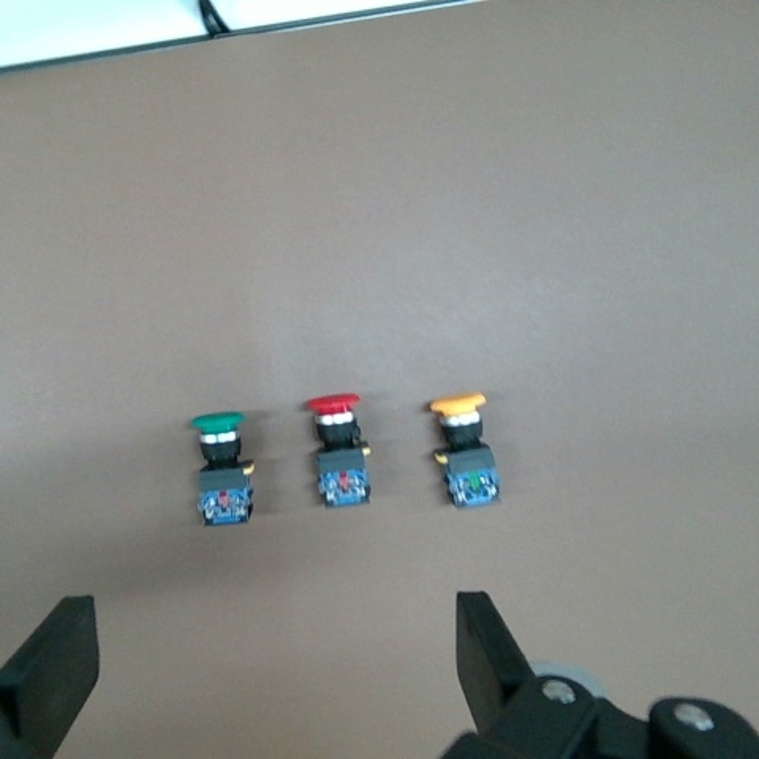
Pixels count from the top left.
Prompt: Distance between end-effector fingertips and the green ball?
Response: Not found.

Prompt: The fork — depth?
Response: Not in view.

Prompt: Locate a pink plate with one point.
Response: Not in the image.

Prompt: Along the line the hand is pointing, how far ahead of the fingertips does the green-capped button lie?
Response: 27.2 centimeters.

